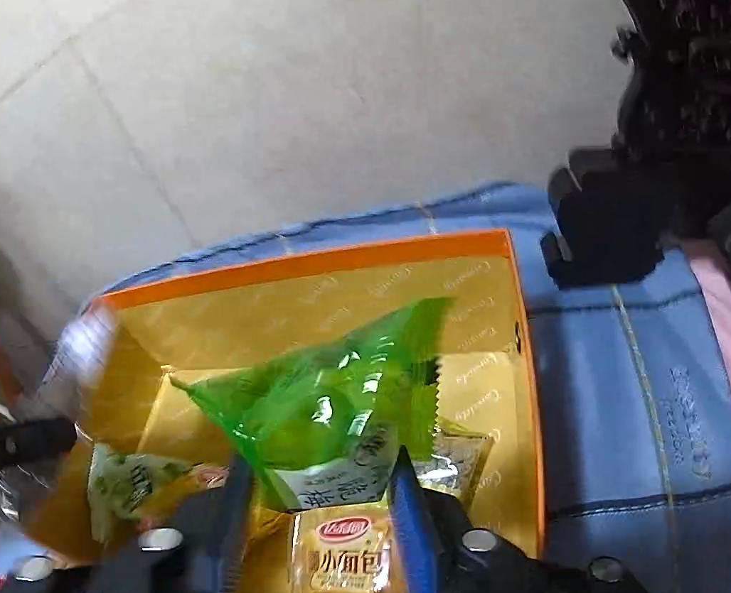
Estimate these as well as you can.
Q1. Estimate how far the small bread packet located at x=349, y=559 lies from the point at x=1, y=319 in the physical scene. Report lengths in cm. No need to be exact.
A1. Approximately 81 centimeters

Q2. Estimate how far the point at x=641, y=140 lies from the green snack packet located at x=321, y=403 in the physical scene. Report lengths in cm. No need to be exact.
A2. Approximately 30 centimeters

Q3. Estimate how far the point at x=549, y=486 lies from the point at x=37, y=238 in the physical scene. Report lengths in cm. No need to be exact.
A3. Approximately 65 centimeters

